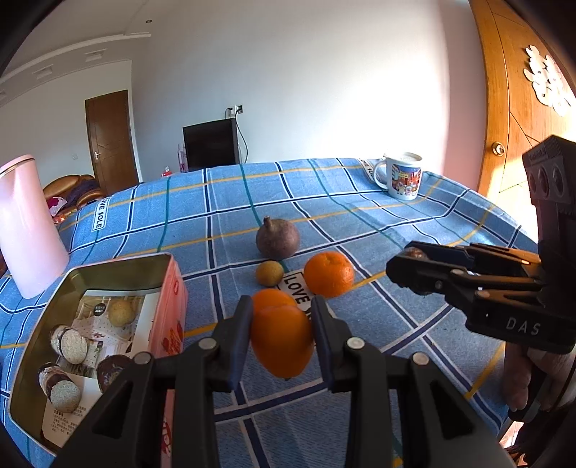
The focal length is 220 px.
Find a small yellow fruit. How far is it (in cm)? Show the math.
Position in the image: (269, 272)
Endpoints: (256, 269), (282, 277)
Span in pixels = sqrt((282 - 256)^2 + (277 - 269)^2) = 27 px
Actual span ≈ 2.6 cm
Distance from the camera = focal length * actual span / span in pixels = 220 * 2.6 / 27 = 21.2 cm
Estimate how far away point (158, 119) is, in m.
2.343
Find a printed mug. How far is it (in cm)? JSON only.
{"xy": [403, 174], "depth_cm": 39.8}
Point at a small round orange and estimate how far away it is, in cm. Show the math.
Position in the image: (328, 273)
Endpoints: (306, 284), (351, 264)
Span in pixels = sqrt((351 - 306)^2 + (284 - 264)^2) = 49 px
Actual span ≈ 4.5 cm
Distance from the camera = focal length * actual span / span in pixels = 220 * 4.5 / 49 = 20.2 cm
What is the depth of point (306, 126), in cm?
125.0
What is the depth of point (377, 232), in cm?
30.0
